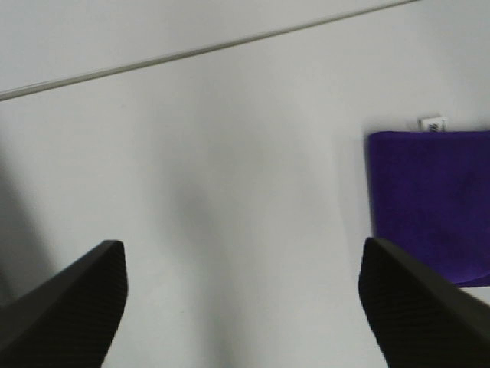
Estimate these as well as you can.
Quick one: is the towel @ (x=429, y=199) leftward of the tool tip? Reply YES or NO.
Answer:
NO
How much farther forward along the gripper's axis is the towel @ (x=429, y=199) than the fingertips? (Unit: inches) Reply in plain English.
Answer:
Estimated 8.7 inches.
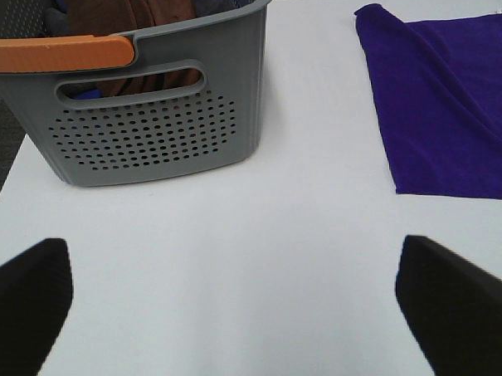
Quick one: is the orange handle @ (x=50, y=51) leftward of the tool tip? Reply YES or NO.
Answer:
YES
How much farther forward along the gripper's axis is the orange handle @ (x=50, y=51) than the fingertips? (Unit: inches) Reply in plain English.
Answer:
Estimated 8.5 inches.
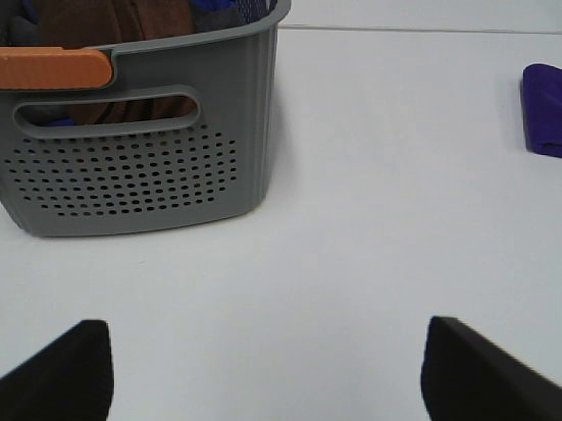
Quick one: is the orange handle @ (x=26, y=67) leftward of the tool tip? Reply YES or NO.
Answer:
YES
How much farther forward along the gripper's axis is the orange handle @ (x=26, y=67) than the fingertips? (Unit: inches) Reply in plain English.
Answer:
Estimated 8.4 inches.
